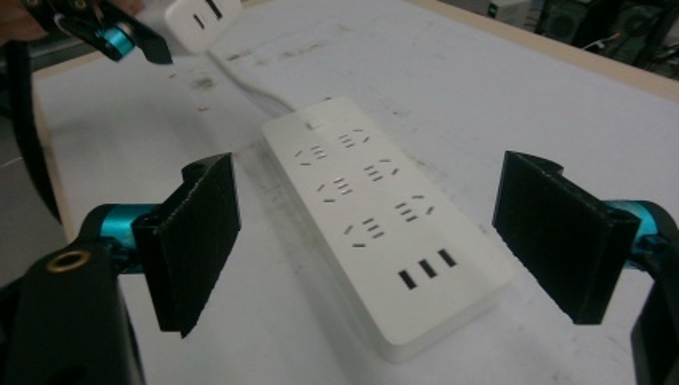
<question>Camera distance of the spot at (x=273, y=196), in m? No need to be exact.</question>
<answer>The spot at (x=273, y=196) sits about 0.29 meters away.</answer>
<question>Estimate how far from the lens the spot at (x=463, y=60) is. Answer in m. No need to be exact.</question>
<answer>Close to 0.41 meters.</answer>
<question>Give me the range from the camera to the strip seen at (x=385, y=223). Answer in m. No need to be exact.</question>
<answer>About 0.22 meters.</answer>
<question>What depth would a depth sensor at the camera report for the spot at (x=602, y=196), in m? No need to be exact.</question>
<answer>The spot at (x=602, y=196) sits about 0.26 meters away.</answer>
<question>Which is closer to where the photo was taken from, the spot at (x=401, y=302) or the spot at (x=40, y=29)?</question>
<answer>The nearer one is the spot at (x=401, y=302).</answer>
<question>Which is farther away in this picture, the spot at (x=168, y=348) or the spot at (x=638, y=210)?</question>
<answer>That's the spot at (x=168, y=348).</answer>
